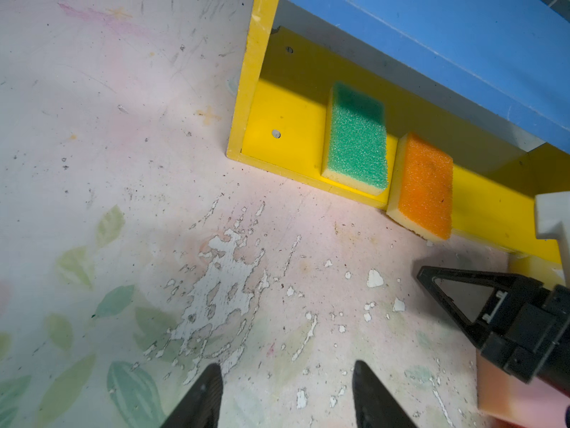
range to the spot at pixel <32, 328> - 5.8in.
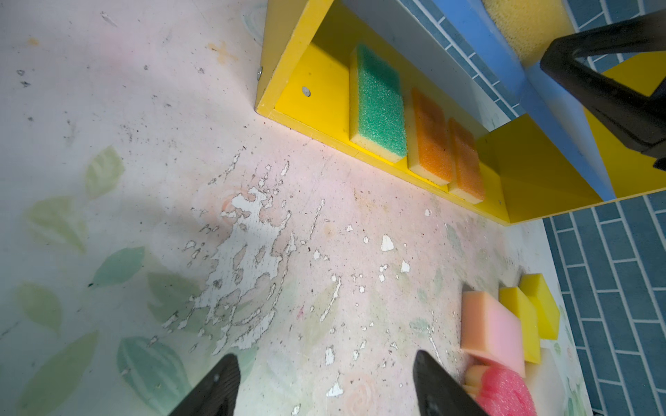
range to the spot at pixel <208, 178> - 6.8in.
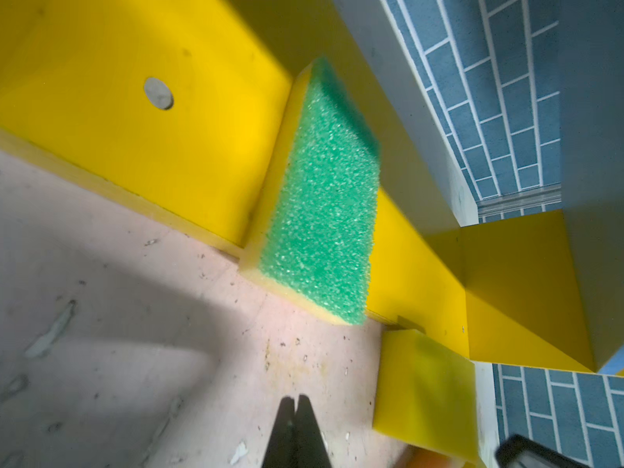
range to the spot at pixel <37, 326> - 2.6in.
